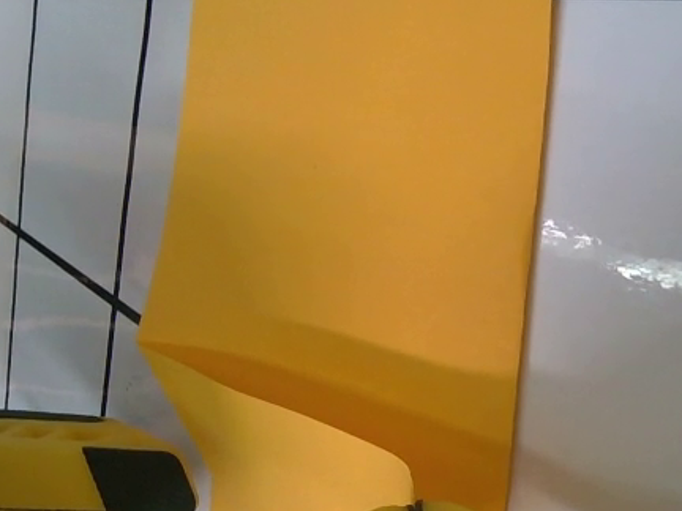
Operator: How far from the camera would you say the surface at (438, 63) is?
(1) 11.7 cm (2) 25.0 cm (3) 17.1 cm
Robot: (1) 11.7 cm
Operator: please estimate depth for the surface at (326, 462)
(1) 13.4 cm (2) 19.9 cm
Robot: (1) 13.4 cm
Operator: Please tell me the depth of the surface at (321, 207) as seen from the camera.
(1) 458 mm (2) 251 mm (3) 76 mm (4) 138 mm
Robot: (4) 138 mm
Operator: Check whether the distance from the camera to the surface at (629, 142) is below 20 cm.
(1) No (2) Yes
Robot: (2) Yes
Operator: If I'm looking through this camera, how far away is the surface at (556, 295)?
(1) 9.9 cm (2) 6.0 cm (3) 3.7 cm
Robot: (1) 9.9 cm
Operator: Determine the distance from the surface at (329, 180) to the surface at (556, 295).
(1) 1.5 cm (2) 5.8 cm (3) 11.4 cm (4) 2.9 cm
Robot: (2) 5.8 cm
